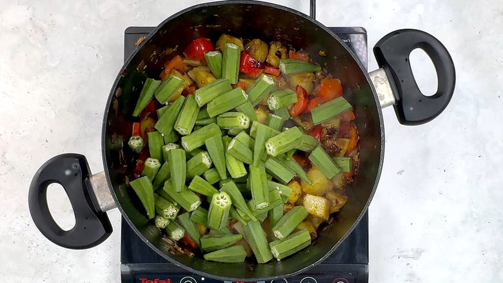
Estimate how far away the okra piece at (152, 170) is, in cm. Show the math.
Edges: (157, 159), (148, 178)
Physical size ≈ 2.4 cm
Apparent size = √((157 - 148)² + (178 - 159)²) = 21 px
Focal length ≈ 410 px
Depth = focal length × physical size / apparent size = 410 × 2.4 / 21 = 46.9 cm
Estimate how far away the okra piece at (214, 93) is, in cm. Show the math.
Edges: (195, 100), (229, 81)
Physical size ≈ 4.3 cm
Apparent size = √((229 - 195)² + (100 - 81)²) = 39 px
Depth = focal length × physical size / apparent size = 410 × 4.3 / 39 = 45.2 cm
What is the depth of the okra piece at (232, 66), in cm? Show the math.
Edges: (234, 44), (230, 83)
Physical size ≈ 4.5 cm
Apparent size = √((234 - 230)² + (83 - 44)²) = 39 px
Depth = focal length × physical size / apparent size = 410 × 4.5 / 39 = 47.3 cm
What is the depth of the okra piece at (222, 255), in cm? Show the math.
Edges: (203, 256), (246, 253)
Physical size ≈ 4.8 cm
Apparent size = √((246 - 203)² + (256 - 253)²) = 43 px
Depth = focal length × physical size / apparent size = 410 × 4.8 / 43 = 45.8 cm
